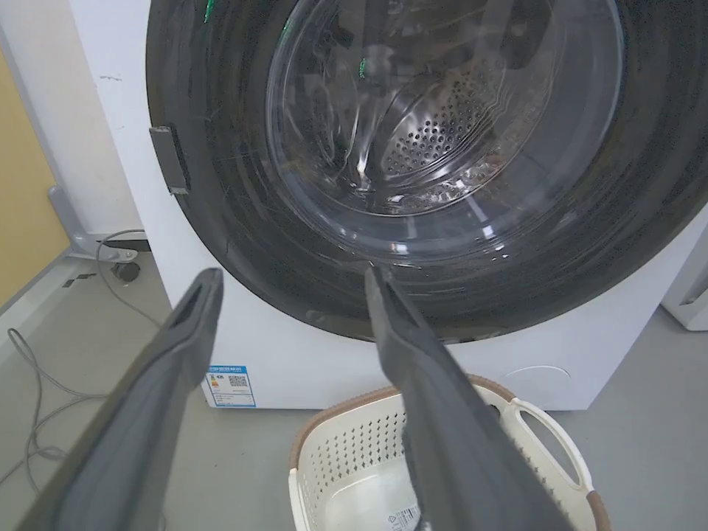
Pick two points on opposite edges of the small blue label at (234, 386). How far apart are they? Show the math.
Real span ≈ 6.9 cm
Opposite edges: (208, 386), (251, 386)
Span in the image = 251 - 208 = 43 px
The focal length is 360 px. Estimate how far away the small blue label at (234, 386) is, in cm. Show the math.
Distance from the camera = focal length × real span / span in the image = 360 × 6.9 / 43 = 57.8 cm
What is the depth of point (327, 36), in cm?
31.5
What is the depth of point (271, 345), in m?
0.502
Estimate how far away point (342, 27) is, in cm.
31.2
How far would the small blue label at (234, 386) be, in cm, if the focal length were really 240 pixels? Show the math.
Distance from the camera = focal length × real span / span in the image = 240 × 6.9 / 43 = 38.5 cm
